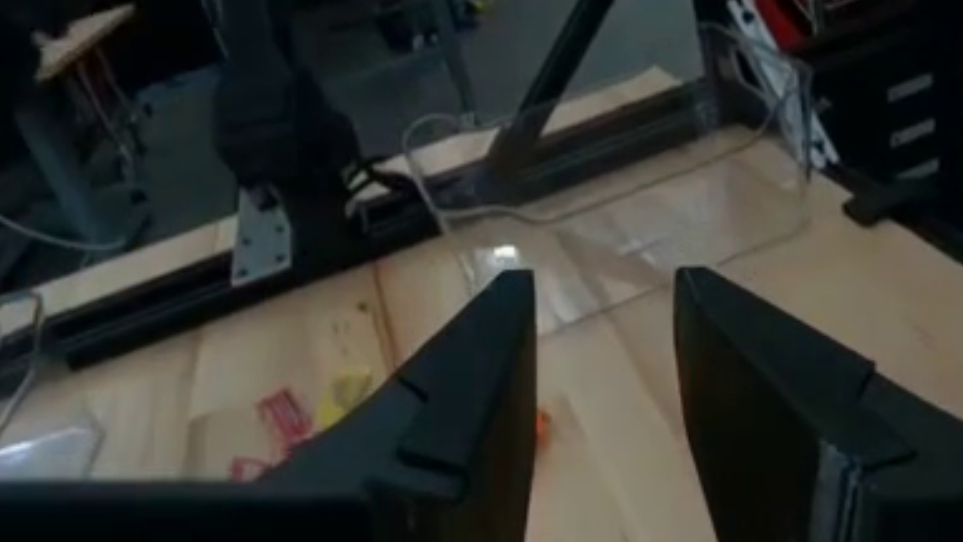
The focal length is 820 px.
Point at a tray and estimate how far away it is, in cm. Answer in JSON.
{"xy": [702, 200], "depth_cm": 60.6}
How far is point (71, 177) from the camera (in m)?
2.647
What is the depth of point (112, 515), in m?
0.035
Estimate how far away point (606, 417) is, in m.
0.442
